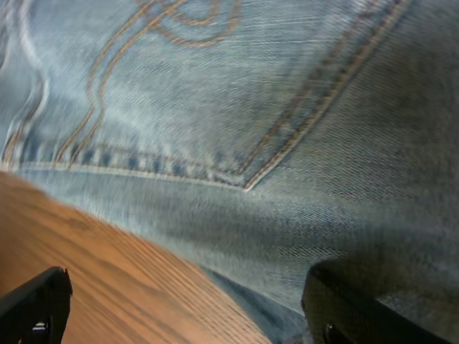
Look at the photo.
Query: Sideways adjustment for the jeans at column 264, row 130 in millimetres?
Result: right 33mm
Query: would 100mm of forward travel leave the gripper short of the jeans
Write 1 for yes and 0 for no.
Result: 0
